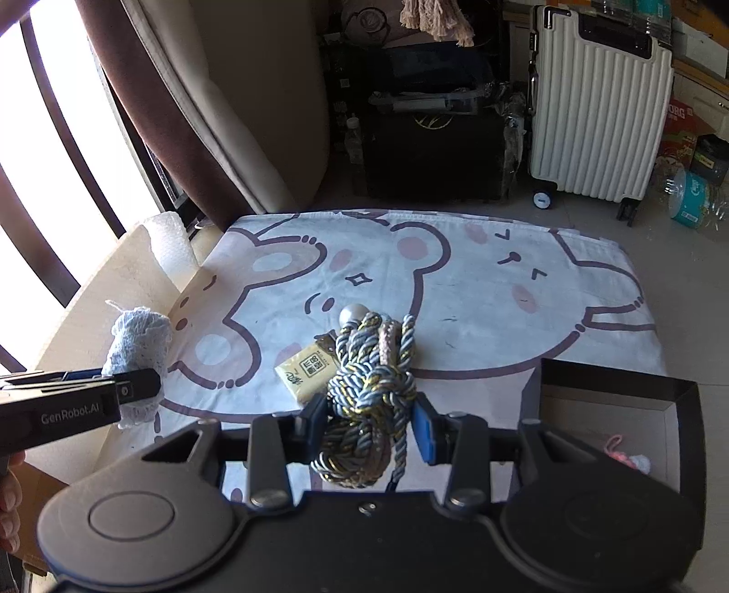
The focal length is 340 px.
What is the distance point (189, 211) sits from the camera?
24.51 inches

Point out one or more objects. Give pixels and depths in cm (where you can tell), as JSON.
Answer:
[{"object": "white suitcase", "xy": [597, 105], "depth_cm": 53.5}, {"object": "black open box", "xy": [683, 410]}, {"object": "tissue packet", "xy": [305, 367], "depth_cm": 35.4}]

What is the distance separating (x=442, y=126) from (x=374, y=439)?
0.749 meters

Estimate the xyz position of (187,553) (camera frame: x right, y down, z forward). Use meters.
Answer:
(-0.029, 0.037, 0.037)

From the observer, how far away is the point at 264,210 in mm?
600

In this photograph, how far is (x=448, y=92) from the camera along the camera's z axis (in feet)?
2.186

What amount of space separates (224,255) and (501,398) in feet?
1.622

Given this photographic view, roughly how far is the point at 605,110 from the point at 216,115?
80.4cm

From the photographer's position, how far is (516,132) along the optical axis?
26.08 inches

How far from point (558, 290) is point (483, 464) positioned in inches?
16.30

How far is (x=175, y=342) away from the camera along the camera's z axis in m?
0.447

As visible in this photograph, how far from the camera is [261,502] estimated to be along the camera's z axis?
0.175ft

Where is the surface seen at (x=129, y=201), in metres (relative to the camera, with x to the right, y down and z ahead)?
(-0.461, -0.218, 0.498)

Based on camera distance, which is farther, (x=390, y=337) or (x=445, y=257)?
(x=445, y=257)

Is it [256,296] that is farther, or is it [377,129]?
[377,129]

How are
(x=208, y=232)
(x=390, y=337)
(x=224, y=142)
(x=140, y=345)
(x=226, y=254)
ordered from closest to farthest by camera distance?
(x=390, y=337), (x=140, y=345), (x=224, y=142), (x=226, y=254), (x=208, y=232)

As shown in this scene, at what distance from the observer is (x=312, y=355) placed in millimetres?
362

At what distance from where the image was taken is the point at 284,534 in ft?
0.154
